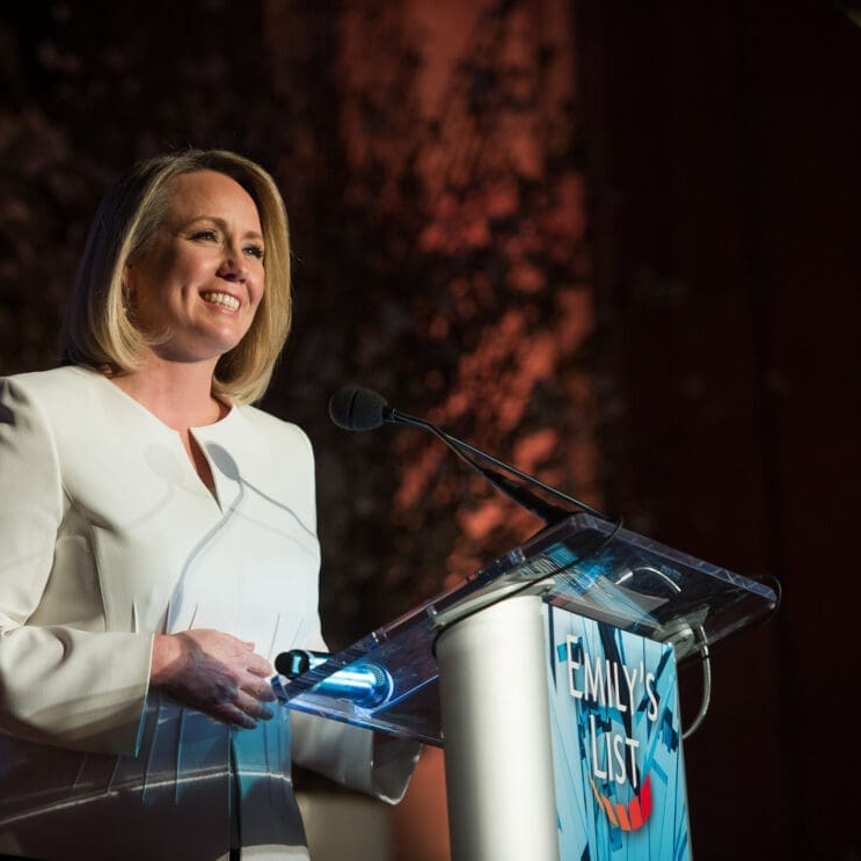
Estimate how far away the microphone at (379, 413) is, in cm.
573.3
